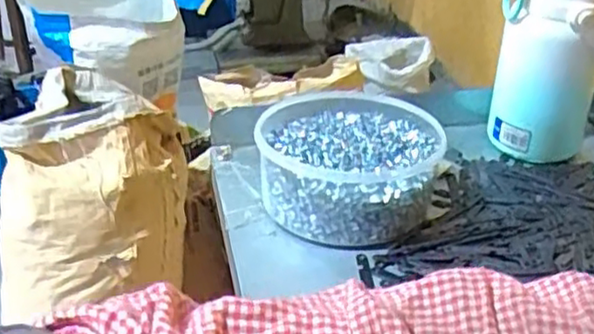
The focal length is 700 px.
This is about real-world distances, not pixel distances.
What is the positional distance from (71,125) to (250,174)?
683mm

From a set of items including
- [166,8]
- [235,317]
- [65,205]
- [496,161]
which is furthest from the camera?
[166,8]

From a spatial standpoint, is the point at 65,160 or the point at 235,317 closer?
the point at 235,317

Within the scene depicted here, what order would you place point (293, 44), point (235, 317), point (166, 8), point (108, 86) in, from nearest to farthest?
point (235, 317)
point (108, 86)
point (166, 8)
point (293, 44)

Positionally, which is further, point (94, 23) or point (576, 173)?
point (94, 23)

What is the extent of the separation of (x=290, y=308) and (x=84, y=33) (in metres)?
1.30

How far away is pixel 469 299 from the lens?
28.5 cm

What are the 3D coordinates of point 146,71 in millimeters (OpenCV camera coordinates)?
(-328, -209, 1559)

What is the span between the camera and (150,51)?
1533mm

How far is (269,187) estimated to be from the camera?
54.3cm

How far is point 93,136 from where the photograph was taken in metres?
1.21

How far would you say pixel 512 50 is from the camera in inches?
24.41

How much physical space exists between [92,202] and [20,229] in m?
0.13

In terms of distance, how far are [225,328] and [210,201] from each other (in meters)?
1.31

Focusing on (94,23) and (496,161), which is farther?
(94,23)

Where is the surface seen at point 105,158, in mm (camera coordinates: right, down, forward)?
(-329, -15, 1227)

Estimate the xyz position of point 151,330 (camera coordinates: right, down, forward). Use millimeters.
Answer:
(-53, 59, 258)

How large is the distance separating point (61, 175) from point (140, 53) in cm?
42.6

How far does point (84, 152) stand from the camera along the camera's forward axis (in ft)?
4.00

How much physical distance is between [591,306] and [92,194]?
1028 millimetres

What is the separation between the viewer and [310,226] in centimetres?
52.9

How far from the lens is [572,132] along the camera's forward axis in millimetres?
645

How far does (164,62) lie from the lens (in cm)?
157.5
